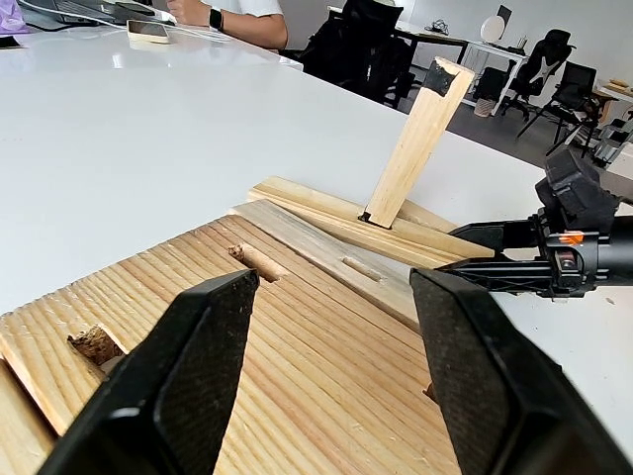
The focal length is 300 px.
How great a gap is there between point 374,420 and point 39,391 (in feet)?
0.45

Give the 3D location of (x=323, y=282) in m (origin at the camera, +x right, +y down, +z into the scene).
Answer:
(-0.001, 0.017, 0.193)

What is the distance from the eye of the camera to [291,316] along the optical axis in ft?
0.55

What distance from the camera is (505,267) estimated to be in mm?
210

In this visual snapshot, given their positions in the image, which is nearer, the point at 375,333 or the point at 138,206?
the point at 375,333

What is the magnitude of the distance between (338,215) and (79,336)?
19.0 centimetres

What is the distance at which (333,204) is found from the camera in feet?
0.89

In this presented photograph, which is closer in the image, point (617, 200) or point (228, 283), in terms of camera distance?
point (228, 283)

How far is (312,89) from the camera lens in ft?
2.00

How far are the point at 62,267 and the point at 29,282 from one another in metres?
0.02

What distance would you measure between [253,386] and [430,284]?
0.306 feet

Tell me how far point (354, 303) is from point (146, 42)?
2.659ft

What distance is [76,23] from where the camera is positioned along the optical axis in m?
0.65

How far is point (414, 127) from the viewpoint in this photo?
8.28 inches

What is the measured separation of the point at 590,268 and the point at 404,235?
0.12 m

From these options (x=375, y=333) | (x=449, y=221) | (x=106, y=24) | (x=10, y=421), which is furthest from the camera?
(x=106, y=24)

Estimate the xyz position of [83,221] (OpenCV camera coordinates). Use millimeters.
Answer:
(-185, -27, 230)

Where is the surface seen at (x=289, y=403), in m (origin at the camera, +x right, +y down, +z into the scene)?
(-0.016, 0.064, 0.131)

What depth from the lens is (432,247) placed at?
0.25 metres

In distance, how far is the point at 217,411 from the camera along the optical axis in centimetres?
6.9

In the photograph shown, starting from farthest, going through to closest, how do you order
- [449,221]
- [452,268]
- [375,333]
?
[449,221] > [452,268] > [375,333]

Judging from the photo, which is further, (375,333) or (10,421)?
(375,333)

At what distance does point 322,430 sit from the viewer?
0.411ft
